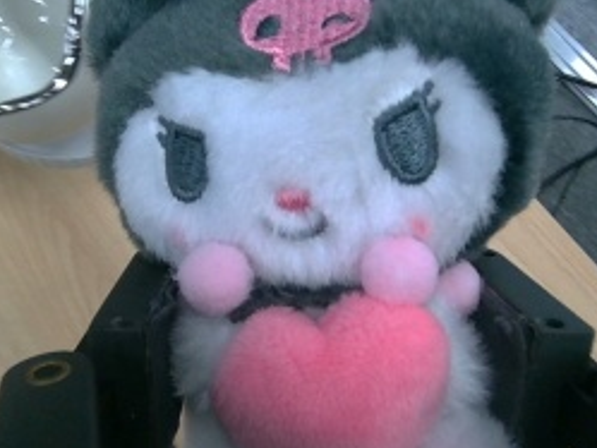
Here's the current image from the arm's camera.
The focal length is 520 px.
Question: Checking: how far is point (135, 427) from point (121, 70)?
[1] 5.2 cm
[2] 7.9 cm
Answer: [1]

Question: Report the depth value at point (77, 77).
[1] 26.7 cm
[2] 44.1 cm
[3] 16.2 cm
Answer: [1]

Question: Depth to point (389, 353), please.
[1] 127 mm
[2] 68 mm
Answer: [2]

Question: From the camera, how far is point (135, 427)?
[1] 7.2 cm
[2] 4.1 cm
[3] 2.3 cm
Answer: [1]

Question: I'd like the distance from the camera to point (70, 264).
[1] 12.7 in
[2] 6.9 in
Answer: [1]

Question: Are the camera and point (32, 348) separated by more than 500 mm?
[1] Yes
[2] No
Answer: [2]

